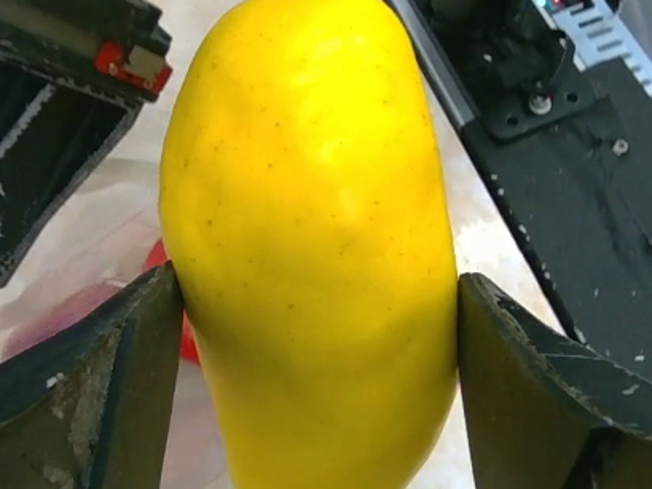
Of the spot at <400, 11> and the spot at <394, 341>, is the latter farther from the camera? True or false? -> False.
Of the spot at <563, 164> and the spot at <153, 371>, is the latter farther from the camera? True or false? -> False.
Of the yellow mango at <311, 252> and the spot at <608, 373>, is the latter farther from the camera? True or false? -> False.
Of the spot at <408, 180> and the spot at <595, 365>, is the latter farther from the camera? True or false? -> False.
